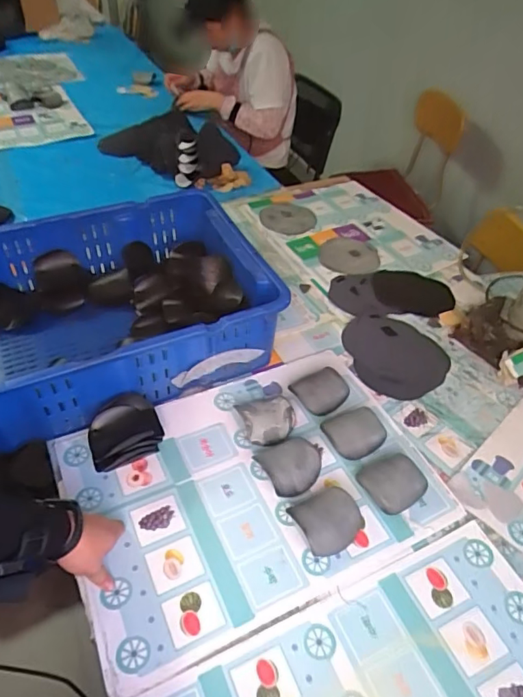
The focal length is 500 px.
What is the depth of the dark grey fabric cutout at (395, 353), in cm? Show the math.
Edges: (352, 359), (450, 359)
True size ≈ 19.6 cm
Size in pixels = 450 − 352 = 98 px
Distance from the camera = focal length × true size ÷ size in pixels = 500 × 19.6 ÷ 98 = 100.0 cm
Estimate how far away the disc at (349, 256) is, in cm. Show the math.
Edges: (319, 257), (379, 257)
True size ≈ 14.9 cm
Size in pixels = 379 − 319 = 60 px
Distance from the camera = focal length × true size ÷ size in pixels = 500 × 14.9 ÷ 60 = 124.2 cm
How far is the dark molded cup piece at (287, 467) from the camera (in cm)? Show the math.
Edges: (253, 458), (321, 458)
True size ≈ 10.8 cm
Size in pixels = 321 − 253 = 68 px
Distance from the camera = focal length × true size ÷ size in pixels = 500 × 10.8 ÷ 68 = 79.4 cm
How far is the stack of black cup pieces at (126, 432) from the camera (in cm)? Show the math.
Edges: (88, 445), (158, 416)
True size ≈ 11.9 cm
Size in pixels = √((158 − 88)² + (445 − 416)²) = 76 px
Distance from the camera = focal length × true size ÷ size in pixels = 500 × 11.9 ÷ 76 = 78.3 cm
